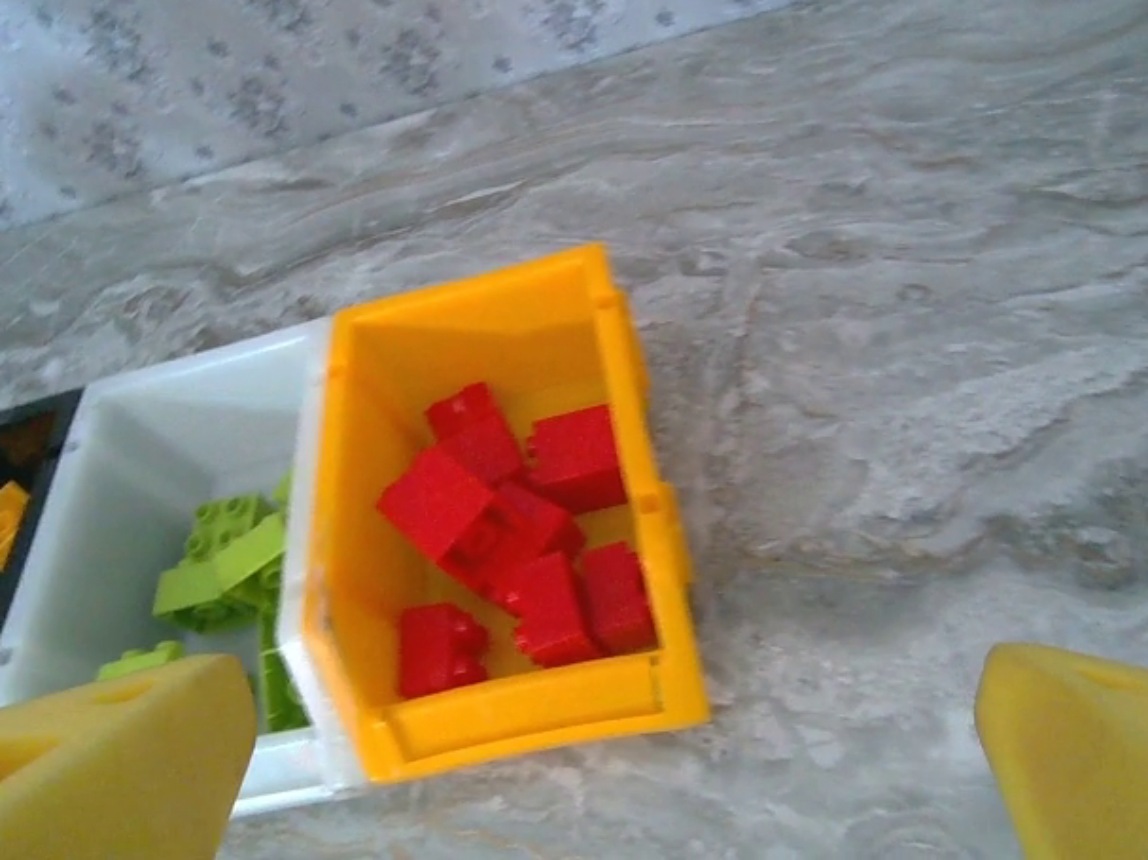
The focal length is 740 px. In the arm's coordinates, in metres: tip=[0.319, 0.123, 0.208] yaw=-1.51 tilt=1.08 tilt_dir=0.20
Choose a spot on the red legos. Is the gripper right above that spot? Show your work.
Red legos: pixel (513, 520)
Going straight down, the gripper lands at: (761, 835)
Gap right in the image ≈ -0.074 m
Gap up in the image ≈ 0.100 m
Image right, in the arm's axes = (cos(yaw), sin(yaw)) = (cos(-1.51), sin(-1.51)) = (0.061, -0.998)
Image up, in the arm's axes = (-sin(yaw), cos(yaw)) = (0.998, 0.061)
Move = gap right × image right + gap up × image up = -0.074 × (0.061, -0.998) + 0.100 × (0.998, 0.061) = (0.095, 0.080) m
Target = tip + move = (0.319, 0.123) + (0.095, 0.080) = (0.414, 0.203) m
Length of the move = √(0.095² + 0.080²) = 0.124 m
Lined up (within 0.02 m)? 0.124 ≥ 0.02, so no
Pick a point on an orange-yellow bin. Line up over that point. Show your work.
Orange-yellow bin: pixel (528, 702)
Going straight down, the gripper lands at: (761, 835)
Gap right in the image ≈ -0.068 m
Gap up in the image ≈ 0.037 m
Image right, in the arm's axes = (cos(yaw), sin(yaw)) = (cos(-1.51), sin(-1.51)) = (0.061, -0.998)
Image up, in the arm's axes = (-sin(yaw), cos(yaw)) = (0.998, 0.061)
Move = gap right × image right + gap up × image up = -0.068 × (0.061, -0.998) + 0.037 × (0.998, 0.061) = (0.033, 0.070) m
Target = tip + move = (0.319, 0.123) + (0.033, 0.070) = (0.352, 0.193) m
Length of the move = √(0.033² + 0.070²) = 0.077 m
Lined up to begin with (within 0.02 m)? 0.077 ≥ 0.02, so no
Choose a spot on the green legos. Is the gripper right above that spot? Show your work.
Green legos: pixel (218, 569)
Going straight down, the gripper lands at: (761, 835)
Gap right in the image ≈ -0.211 m
Gap up in the image ≈ 0.101 m
Image right, in the arm's axes = (cos(yaw), sin(yaw)) = (cos(-1.51), sin(-1.51)) = (0.061, -0.998)
Image up, in the arm's axes = (-sin(yaw), cos(yaw)) = (0.998, 0.061)
Move = gap right × image right + gap up × image up = -0.211 × (0.061, -0.998) + 0.101 × (0.998, 0.061) = (0.088, 0.217) m
Target = tip + move = (0.319, 0.123) + (0.088, 0.217) = (0.407, 0.340) m
Length of the move = √(0.088² + 0.217²) = 0.234 m
Lined up (within 0.02 m)? 0.234 ≥ 0.02, so no
